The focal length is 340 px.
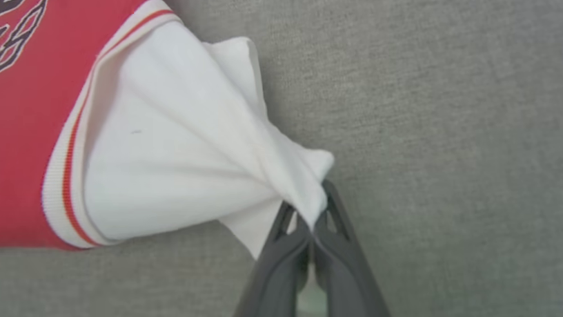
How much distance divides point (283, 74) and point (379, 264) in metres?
0.10

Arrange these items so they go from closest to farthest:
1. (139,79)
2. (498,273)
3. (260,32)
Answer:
(498,273) → (139,79) → (260,32)

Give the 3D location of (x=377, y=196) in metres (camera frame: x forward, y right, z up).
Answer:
(0.137, 0.040, -0.016)

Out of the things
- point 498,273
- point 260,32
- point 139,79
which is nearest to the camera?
point 498,273

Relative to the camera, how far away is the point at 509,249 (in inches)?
4.68

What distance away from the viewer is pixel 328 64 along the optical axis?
15.8 centimetres

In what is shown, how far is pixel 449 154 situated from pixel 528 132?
0.03 m

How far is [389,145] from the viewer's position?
0.14m

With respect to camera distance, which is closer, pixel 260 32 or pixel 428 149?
pixel 428 149

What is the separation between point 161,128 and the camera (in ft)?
0.44

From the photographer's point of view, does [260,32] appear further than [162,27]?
Yes

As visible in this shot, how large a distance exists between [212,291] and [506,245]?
12.2 cm

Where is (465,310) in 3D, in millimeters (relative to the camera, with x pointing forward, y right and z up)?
(119, 69, -57)

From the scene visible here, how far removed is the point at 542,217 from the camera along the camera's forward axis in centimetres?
11.8

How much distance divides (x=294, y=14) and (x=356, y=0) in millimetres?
31

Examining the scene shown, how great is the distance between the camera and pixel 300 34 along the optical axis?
0.17m

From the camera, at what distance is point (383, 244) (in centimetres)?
13.2

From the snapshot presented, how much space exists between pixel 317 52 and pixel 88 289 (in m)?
0.16

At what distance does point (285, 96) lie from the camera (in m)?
0.16

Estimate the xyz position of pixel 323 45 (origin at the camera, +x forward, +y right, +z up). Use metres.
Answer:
(0.162, 0.020, 0.054)

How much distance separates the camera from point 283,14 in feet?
0.57

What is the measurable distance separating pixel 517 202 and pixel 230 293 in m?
0.12
